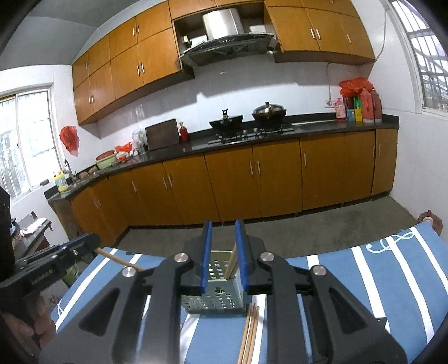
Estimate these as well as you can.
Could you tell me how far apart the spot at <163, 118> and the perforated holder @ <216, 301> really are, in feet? 6.4 feet
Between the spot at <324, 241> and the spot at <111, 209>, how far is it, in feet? 6.7 feet
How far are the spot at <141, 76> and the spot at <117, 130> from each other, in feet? 3.1 feet
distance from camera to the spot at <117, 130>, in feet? 6.4 feet
